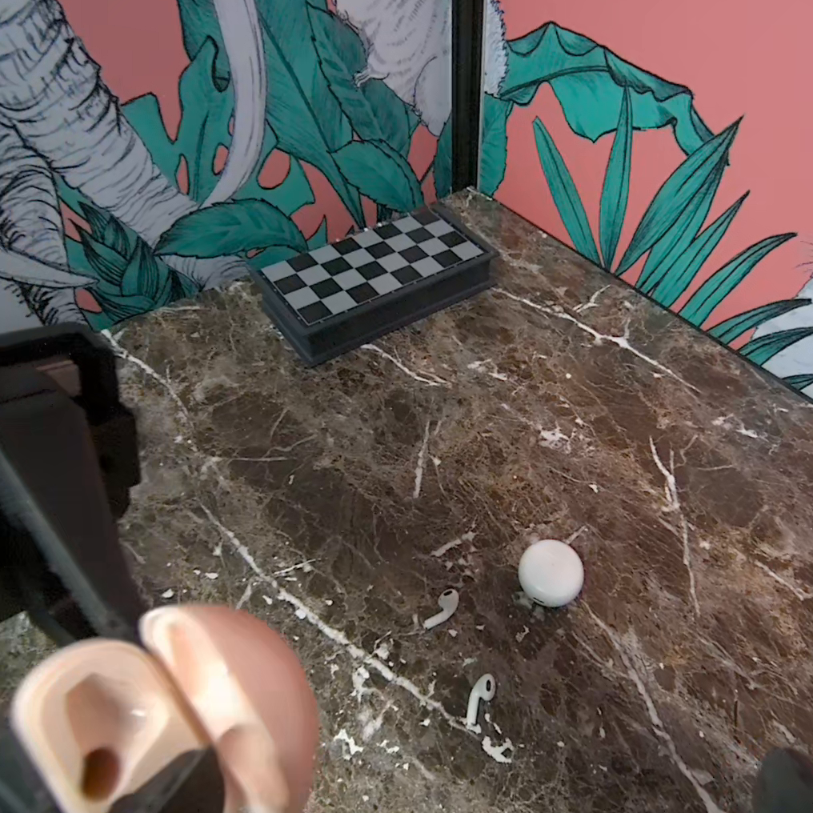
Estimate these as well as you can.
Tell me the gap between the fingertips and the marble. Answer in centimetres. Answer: About 42 cm straight-line.
